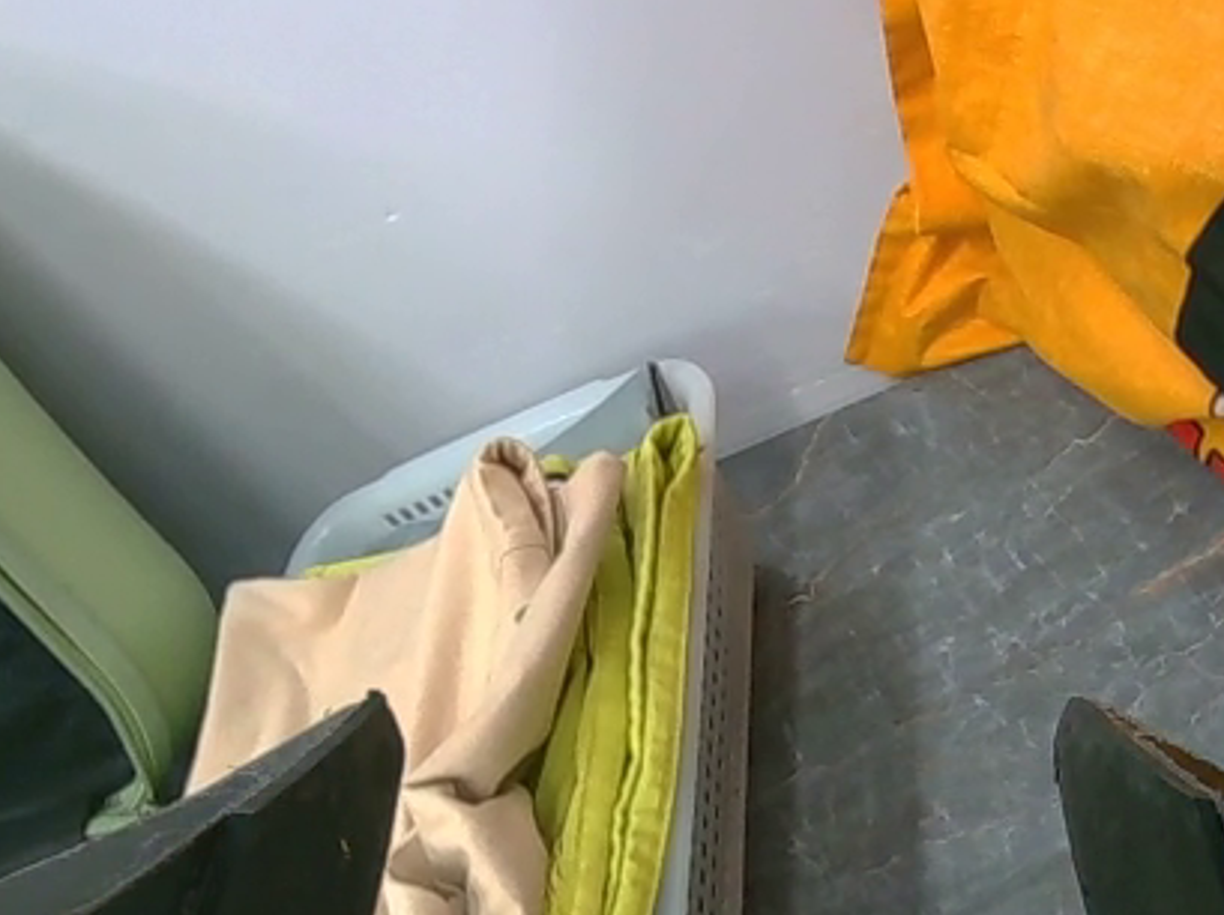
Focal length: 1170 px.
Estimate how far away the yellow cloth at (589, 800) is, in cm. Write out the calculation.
Actual size ≈ 4.7 cm
Endpoints: (536, 790), (671, 816)
Size in pixels = √((671 − 536)² + (816 − 790)²) = 137 px
Distance from the camera = focal length × actual size ÷ size in pixels = 1170 × 4.7 ÷ 137 = 40.1 cm
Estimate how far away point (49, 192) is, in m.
0.540
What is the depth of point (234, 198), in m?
0.544
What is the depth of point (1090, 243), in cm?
39.9
